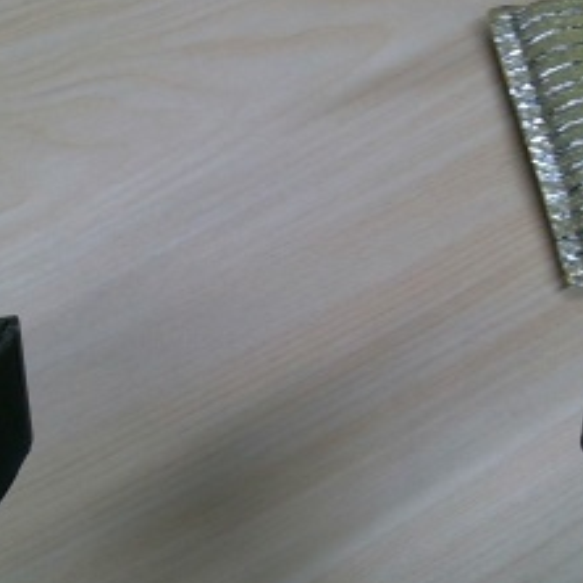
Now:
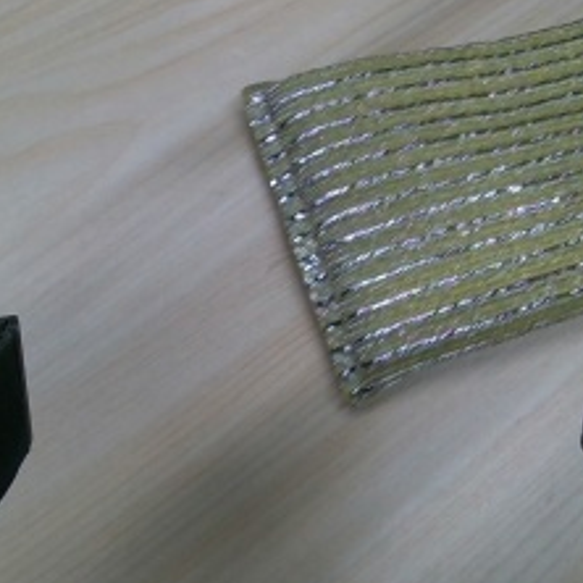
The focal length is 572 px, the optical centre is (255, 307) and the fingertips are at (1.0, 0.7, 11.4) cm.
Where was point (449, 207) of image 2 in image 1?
out of view
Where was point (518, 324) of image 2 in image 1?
out of view
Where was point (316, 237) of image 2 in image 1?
[553, 139]
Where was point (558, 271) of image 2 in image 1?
out of view
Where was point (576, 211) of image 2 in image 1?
out of view
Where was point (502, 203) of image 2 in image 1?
out of view
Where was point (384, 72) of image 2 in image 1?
out of view
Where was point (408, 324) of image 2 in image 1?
out of view
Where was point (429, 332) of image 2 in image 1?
out of view
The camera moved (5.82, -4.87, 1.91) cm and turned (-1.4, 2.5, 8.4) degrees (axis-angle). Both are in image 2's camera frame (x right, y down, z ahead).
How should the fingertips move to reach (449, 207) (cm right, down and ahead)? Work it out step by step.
In image 1: out of view, so can't triangulate
Depth ≈ 15.3 cm
Right of the camera = (x − centre x) × depth ÷ focal length = (449 − 255) × 15.3 ÷ 572 = 5.2 cm
Down from the camera = (y − centre y) × depth ÷ focal length = (207 − 307) × 15.3 ÷ 572 = -2.7 cm
Offset = (right, down, depth) − fingertips = (5.2, -2.7, 15.3) − (1.0, 0.7, 11.4) = (4.2, -3.4, 3.9) cm
Between the fingers? no
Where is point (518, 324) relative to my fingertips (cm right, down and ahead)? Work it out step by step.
In image 1: out of view, so can't triangulate
Depth ≈ 14.9 cm
Right of the camera = (x − centre x) × depth ÷ focal length = (518 − 255) × 14.9 ÷ 572 = 6.9 cm
Down from the camera = (y − centre y) × depth ÷ focal length = (324 − 307) × 14.9 ÷ 572 = 0.4 cm
Offset = (right, down, depth) − fingertips = (6.9, 0.4, 14.9) − (1.0, 0.7, 11.4) = (5.9, -0.3, 3.5) cm
Between the fingers? no
